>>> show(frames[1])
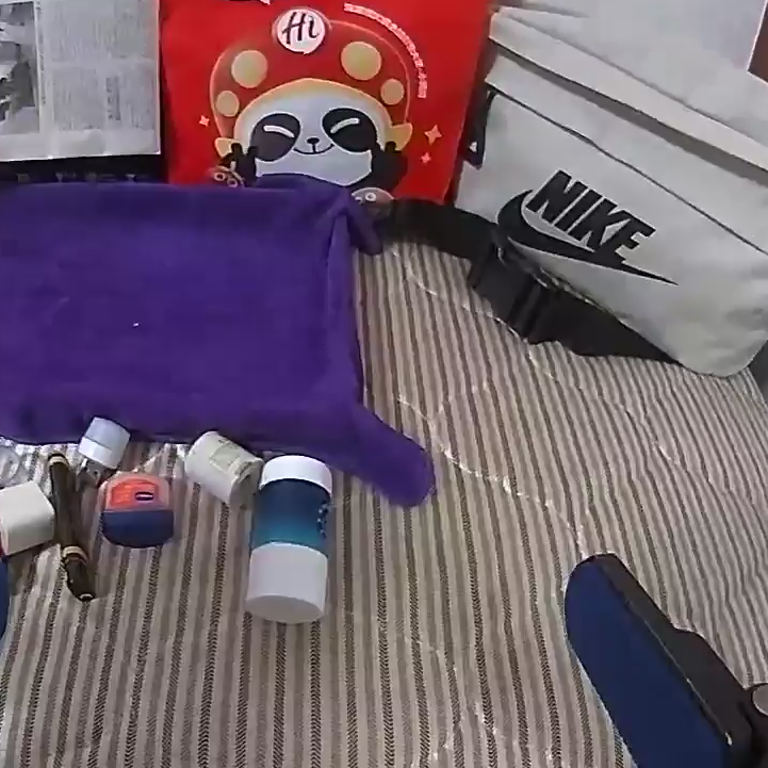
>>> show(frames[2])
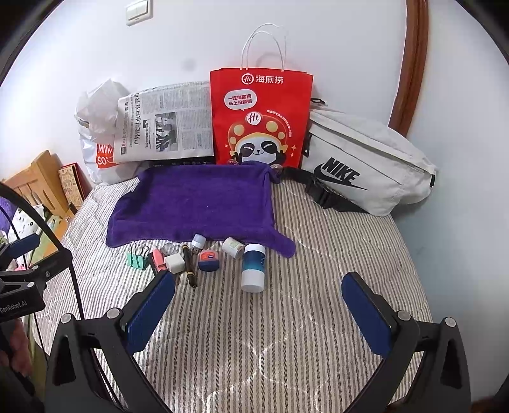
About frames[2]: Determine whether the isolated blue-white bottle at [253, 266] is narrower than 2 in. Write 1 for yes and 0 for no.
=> 1
